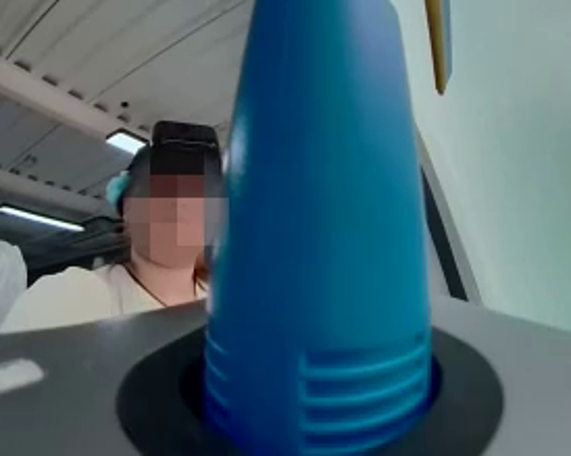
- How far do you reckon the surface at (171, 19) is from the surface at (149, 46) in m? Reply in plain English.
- Straight-line distance, the surface at (171, 19) to the surface at (149, 46): 0.29 m.
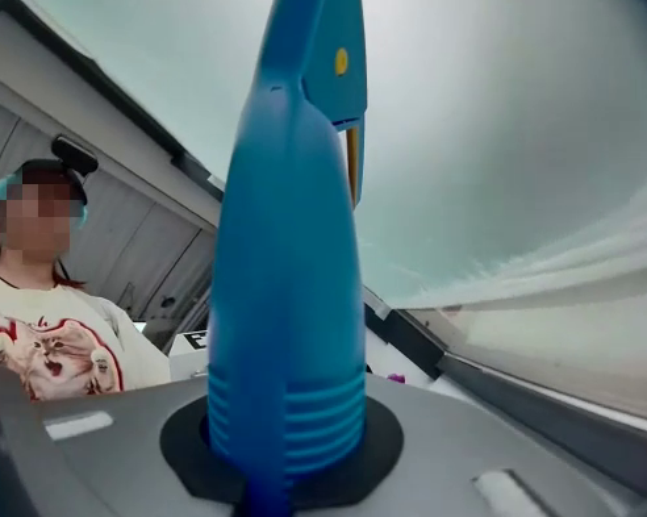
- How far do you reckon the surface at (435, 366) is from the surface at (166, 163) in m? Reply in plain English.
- Straight-line distance, the surface at (435, 366) to the surface at (166, 163): 2.18 m.
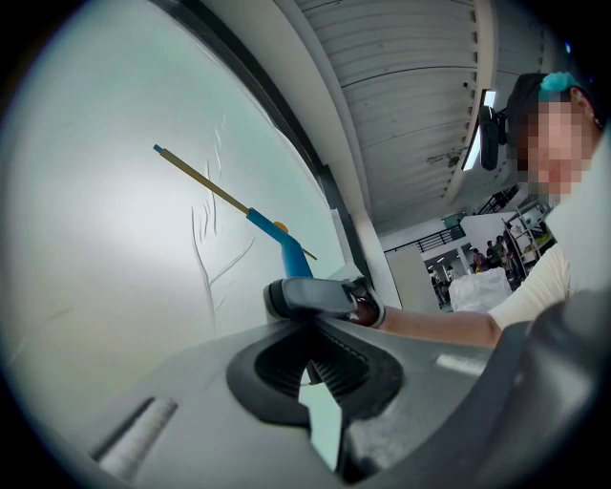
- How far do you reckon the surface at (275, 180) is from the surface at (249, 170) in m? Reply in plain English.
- Straight-line distance, the surface at (275, 180) to the surface at (249, 170): 0.10 m.
